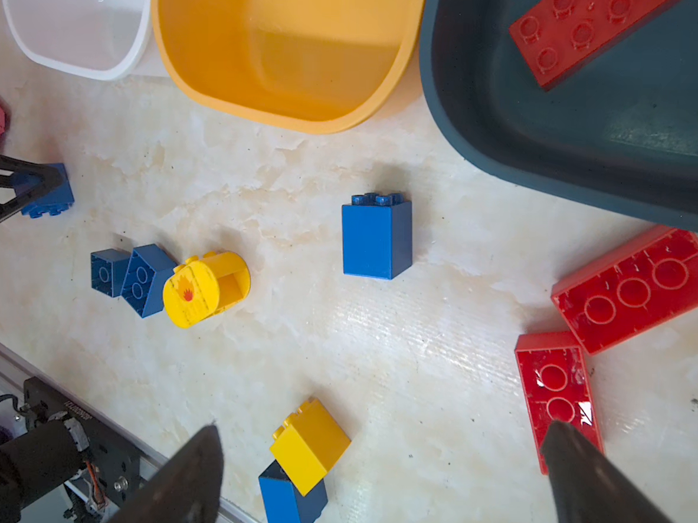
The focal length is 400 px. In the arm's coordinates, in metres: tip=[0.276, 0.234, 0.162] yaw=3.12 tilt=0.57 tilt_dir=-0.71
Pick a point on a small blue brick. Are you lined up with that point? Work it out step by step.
Small blue brick: pixel (293, 510)
Where the gripper would land: (494, 285)
Offset right in the image ≈ -0.127 m
Offset up in the image ≈ -0.157 m
Image right, in the arm's axes = (cos(yaw), sin(yaw)) = (cos(3.12), sin(3.12)) = (-1.000, 0.022)
Image up, in the arm's axes = (-sin(yaw), cos(yaw)) = (-0.022, -1.000)
Move = offset right × image right + offset up × image up = -0.127 × (-1.000, 0.022) + (-0.157) × (-0.022, -1.000) = (0.130, 0.154) m
New position = tip + move = (0.276, 0.234) + (0.130, 0.154) = (0.406, 0.388) m
Length of the move = √(0.130² + 0.154²) = 0.202 m
Lined up (within 0.02 m)? 0.202 ≥ 0.02, so no
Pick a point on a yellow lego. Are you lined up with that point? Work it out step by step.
Yellow lego: pixel (309, 446)
Where the gripper would land: (494, 285)
Offset right in the image ≈ -0.112 m
Offset up in the image ≈ -0.108 m
Image right, in the arm's axes = (cos(yaw), sin(yaw)) = (cos(3.12), sin(3.12)) = (-1.000, 0.022)
Image up, in the arm's axes = (-sin(yaw), cos(yaw)) = (-0.022, -1.000)
Move = offset right × image right + offset up × image up = -0.112 × (-1.000, 0.022) + (-0.108) × (-0.022, -1.000) = (0.114, 0.106) m
New position = tip + move = (0.276, 0.234) + (0.114, 0.106) = (0.390, 0.340) m
Length of the move = √(0.114² + 0.106²) = 0.156 m
Lined up (within 0.02 m)? 0.156 ≥ 0.02, so no
